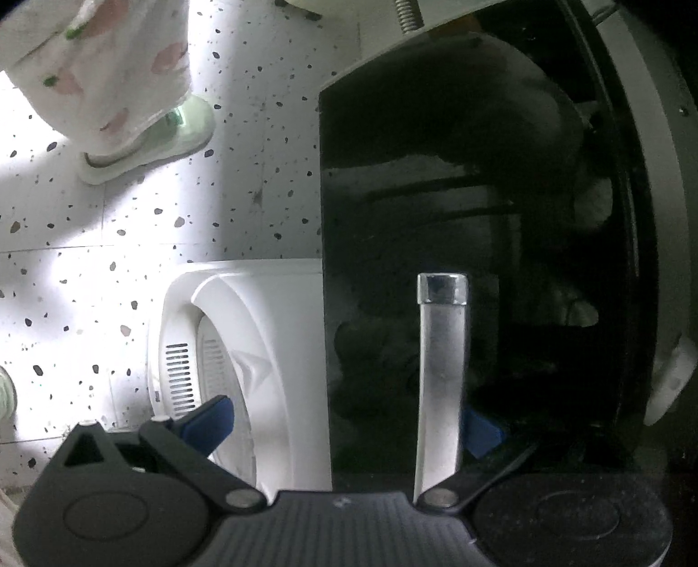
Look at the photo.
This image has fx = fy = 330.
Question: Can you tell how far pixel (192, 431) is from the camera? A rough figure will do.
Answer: ~0.09 m.

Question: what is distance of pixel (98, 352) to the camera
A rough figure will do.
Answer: ~0.35 m.

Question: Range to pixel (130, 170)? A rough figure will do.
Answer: ~0.38 m.

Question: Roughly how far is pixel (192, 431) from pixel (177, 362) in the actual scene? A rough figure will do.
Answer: ~0.28 m.

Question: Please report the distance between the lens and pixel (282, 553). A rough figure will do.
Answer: ~0.04 m.

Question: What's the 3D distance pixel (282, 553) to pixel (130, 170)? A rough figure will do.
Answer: ~0.49 m.

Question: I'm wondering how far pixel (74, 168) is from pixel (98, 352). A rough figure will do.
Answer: ~0.25 m.

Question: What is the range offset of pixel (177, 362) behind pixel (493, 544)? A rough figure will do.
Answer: ~0.29 m.

